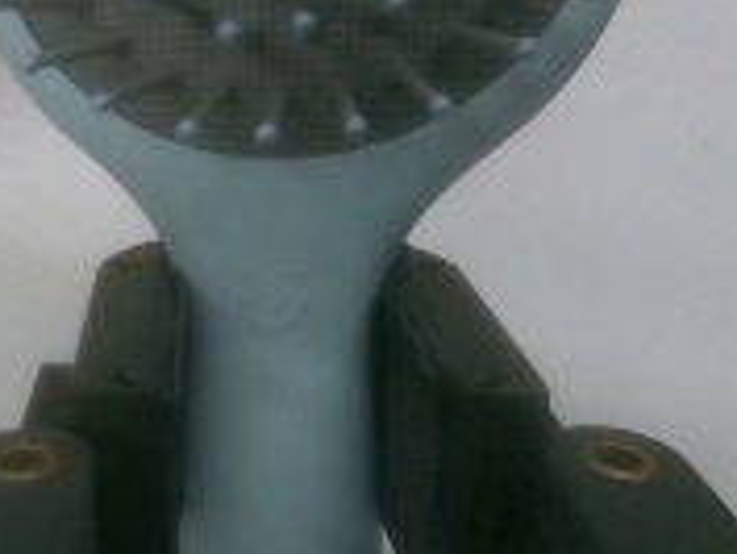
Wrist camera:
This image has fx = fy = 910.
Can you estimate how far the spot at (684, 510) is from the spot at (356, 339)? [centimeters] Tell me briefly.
About 3.4cm.
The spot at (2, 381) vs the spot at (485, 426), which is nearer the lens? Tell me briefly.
The spot at (485, 426), by the look of it.
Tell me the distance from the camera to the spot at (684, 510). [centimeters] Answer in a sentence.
I'd estimate 6.9cm.
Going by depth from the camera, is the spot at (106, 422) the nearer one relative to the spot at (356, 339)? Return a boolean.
true
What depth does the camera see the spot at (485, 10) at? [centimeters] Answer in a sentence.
I'd estimate 8.7cm.
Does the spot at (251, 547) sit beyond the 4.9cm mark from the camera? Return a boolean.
true
